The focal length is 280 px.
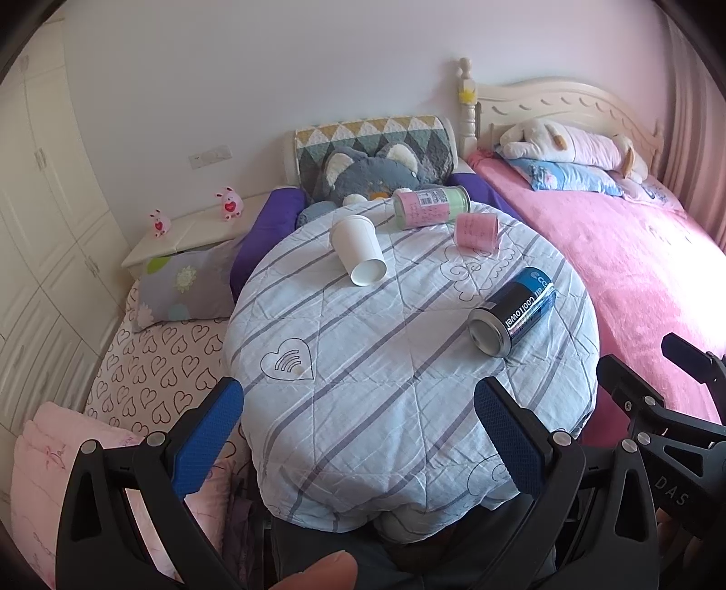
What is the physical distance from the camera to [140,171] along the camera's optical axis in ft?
3.916

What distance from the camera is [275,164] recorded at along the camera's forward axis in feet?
4.164

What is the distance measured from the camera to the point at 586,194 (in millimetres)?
861

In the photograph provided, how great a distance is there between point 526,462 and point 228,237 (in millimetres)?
1278

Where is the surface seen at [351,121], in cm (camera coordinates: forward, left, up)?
(108.3, 2.3, 80.0)

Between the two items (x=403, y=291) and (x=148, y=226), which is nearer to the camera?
(x=403, y=291)

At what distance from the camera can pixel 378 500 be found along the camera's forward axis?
0.754 feet

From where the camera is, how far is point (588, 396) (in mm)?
227

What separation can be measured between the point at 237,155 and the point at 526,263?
1395mm

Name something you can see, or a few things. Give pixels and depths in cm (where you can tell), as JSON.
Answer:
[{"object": "grey plush toy", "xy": [372, 174], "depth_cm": 98.3}, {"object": "white paper cup", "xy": [358, 250], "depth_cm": 38.2}, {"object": "pink bed", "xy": [612, 272]}, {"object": "small pink cup", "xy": [477, 230], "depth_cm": 40.2}, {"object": "white nightstand", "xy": [190, 231], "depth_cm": 124.6}]

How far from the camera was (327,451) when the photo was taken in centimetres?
24.6

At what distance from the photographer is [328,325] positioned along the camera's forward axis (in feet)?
1.173

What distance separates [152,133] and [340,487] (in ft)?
5.908

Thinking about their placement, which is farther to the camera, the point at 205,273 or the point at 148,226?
the point at 148,226

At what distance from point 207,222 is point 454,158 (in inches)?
49.13

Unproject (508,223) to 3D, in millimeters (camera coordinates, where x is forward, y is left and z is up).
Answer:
(478, -298, 148)

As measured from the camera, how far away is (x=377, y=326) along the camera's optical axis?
34.7cm

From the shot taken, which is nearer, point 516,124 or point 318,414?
point 318,414
